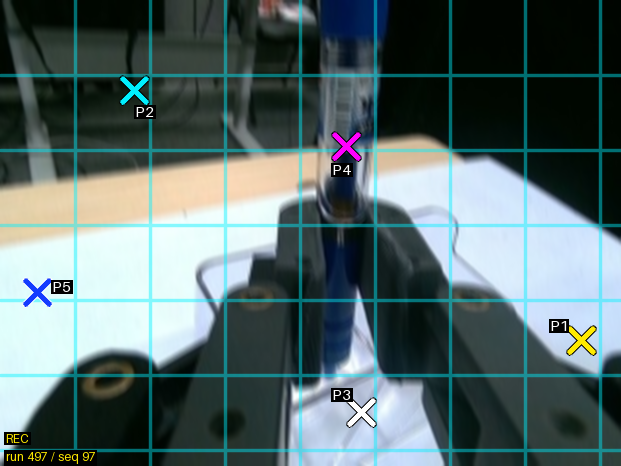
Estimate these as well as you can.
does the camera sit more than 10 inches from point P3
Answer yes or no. no
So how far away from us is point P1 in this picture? 12.0 inches
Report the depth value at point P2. 77.0 inches
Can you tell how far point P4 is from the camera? 3.2 inches
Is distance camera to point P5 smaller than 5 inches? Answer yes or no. no
